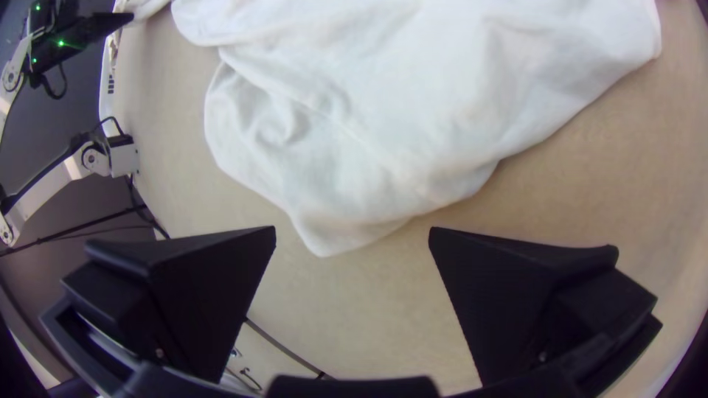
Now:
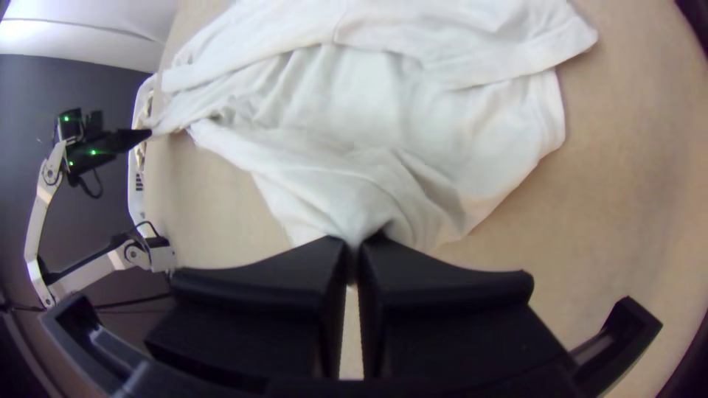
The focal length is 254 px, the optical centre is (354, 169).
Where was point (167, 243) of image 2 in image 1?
[131, 141]
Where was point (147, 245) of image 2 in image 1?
[108, 145]
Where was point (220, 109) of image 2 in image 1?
out of view
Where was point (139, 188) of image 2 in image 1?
[111, 90]
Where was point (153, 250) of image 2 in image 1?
[114, 151]
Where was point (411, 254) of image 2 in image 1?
on the gripper
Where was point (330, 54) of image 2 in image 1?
out of view
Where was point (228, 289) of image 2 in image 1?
on the gripper
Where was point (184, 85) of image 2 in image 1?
out of view
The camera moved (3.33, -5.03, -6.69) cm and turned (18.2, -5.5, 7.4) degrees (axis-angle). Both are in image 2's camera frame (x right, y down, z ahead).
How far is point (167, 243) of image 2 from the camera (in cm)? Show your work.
Same point in image 1: (131, 141)
Lens distortion: too large to triangulate
Depth ≈ 42.6 cm
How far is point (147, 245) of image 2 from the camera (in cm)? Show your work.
Same point in image 1: (108, 145)
Lens distortion: too large to triangulate
Depth ≈ 38.4 cm
